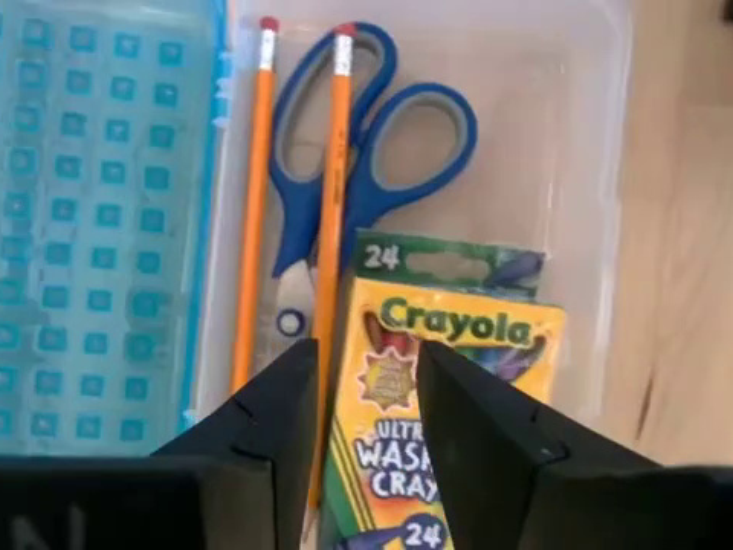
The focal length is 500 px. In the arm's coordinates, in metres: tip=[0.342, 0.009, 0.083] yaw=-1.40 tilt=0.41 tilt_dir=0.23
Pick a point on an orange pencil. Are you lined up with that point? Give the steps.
Orange pencil: at (268, 23)
Where the gripper would land: (360, 348)
Gap right in the picture: about -0.032 m
Gap up in the picture: about 0.118 m
Picture right, in the arm's axes = (cos(yaw), sin(yaw)) = (cos(-1.40), sin(-1.40)) = (0.170, -0.985)
Picture up, in the arm's axes = (-sin(yaw), cos(yaw)) = (0.985, 0.170)
Move = gap right * picture right + gap up * picture up = -0.032 * (0.170, -0.985) + 0.118 * (0.985, 0.170) = (0.111, 0.052) m
New position = tip + move = (0.342, 0.009) + (0.111, 0.052) = (0.453, 0.061) m
Distance to move = sqrt(0.111^2 + 0.052^2) = 0.123 m
Lined up (within 0.02 m)? 0.123 >= 0.02, so no
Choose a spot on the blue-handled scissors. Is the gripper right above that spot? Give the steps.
Blue-handled scissors: at (373, 199)
Where the gripper would land: (360, 348)
Gap right in the picture: about 0.006 m
Gap up in the picture: about 0.055 m
Picture right, in the arm's axes = (cos(yaw), sin(yaw)) = (cos(-1.40), sin(-1.40)) = (0.170, -0.985)
Picture up, in the arm's axes = (-sin(yaw), cos(yaw)) = (0.985, 0.170)
Move = gap right * picture right + gap up * picture up = 0.006 * (0.170, -0.985) + 0.055 * (0.985, 0.170) = (0.055, 0.003) m
New position = tip + move = (0.342, 0.009) + (0.055, 0.003) = (0.397, 0.012) m
Distance to move = sqrt(0.055^2 + 0.003^2) = 0.055 m
Lined up (within 0.02 m)? 0.055 >= 0.02, so no
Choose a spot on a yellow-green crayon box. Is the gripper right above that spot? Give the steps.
Yellow-green crayon box: at (384, 506)
Where the gripper would land: (360, 348)
Gap right in the picture: about 0.008 m
Gap up in the picture: about -0.054 m
Picture right, in the arm's axes = (cos(yaw), sin(yaw)) = (cos(-1.40), sin(-1.40)) = (0.170, -0.985)
Picture up, in the arm's axes = (-sin(yaw), cos(yaw)) = (0.985, 0.170)
Move = gap right * picture right + gap up * picture up = 0.008 * (0.170, -0.985) + (-0.054) * (0.985, 0.170) = (-0.052, -0.017) m
New position = tip + move = (0.342, 0.009) + (-0.052, -0.017) = (0.290, -0.008) m
Distance to move = sqrt((-0.052)^2 + (-0.017)^2) = 0.055 m
Lined up (within 0.02 m)? 0.055 >= 0.02, so no
